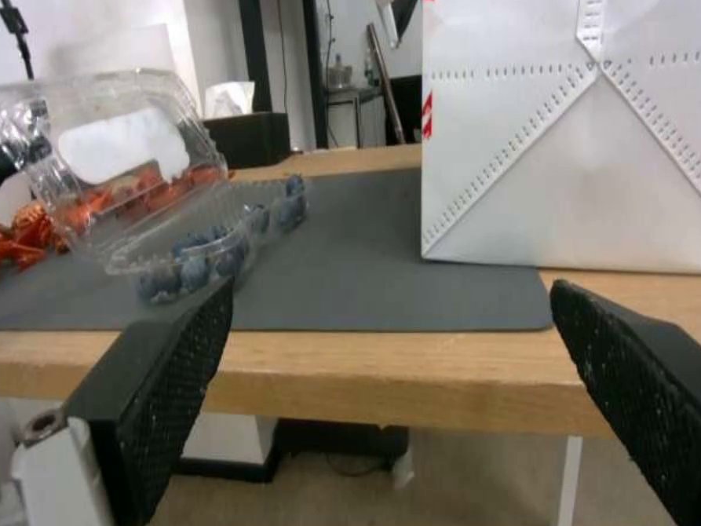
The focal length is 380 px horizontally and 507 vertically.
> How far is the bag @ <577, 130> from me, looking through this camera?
21.6cm
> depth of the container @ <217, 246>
28.0cm
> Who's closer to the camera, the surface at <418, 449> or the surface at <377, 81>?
the surface at <418, 449>
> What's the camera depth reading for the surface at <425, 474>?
112.2cm
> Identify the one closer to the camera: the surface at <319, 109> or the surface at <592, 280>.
the surface at <592, 280>
